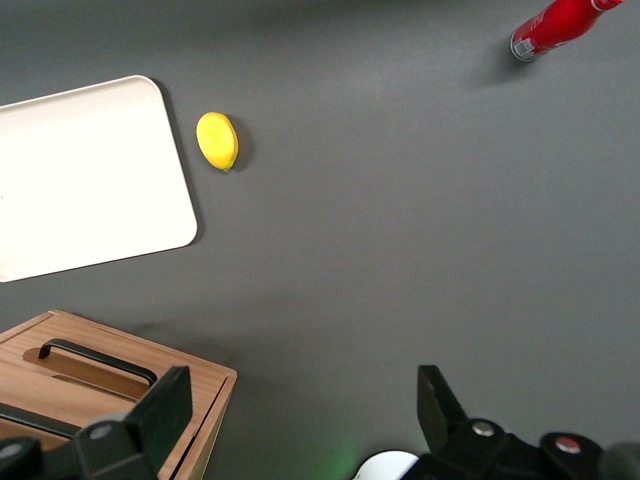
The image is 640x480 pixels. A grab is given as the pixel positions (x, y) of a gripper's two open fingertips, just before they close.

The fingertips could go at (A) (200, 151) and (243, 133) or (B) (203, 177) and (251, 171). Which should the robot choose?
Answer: A

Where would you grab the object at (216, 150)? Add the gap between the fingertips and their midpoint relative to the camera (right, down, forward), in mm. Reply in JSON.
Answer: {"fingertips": [[194, 141], [247, 137]], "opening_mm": 82, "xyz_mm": [-158, -154, 585]}

